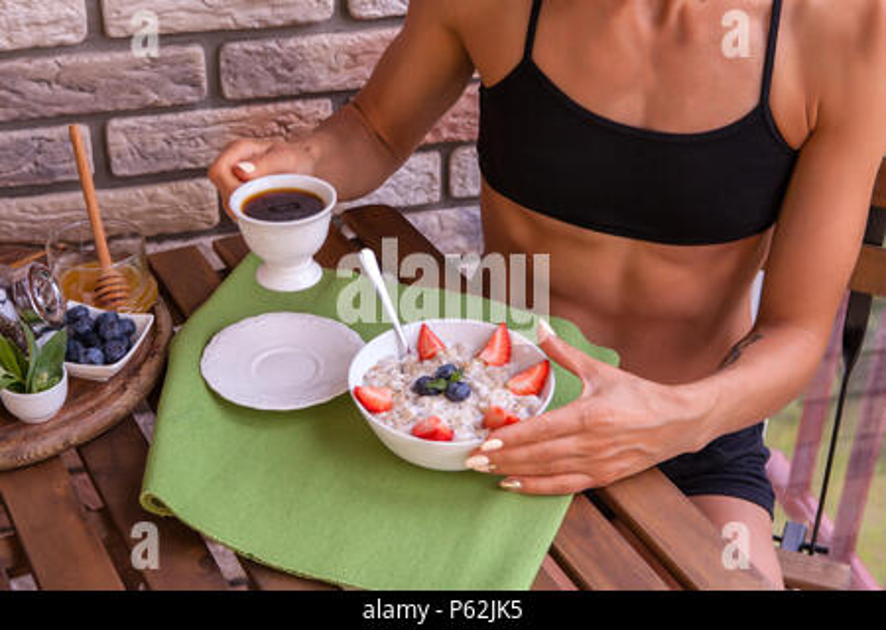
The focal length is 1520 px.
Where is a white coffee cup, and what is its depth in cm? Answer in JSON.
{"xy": [286, 235], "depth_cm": 124.4}
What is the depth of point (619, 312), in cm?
141.4
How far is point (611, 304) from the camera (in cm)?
140.8
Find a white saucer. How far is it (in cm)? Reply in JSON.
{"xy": [280, 361], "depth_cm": 122.4}
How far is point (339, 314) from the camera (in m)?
1.27
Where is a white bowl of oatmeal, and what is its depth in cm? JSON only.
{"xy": [445, 402], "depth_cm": 113.2}
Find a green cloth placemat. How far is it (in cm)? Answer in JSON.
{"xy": [335, 473], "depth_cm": 112.8}
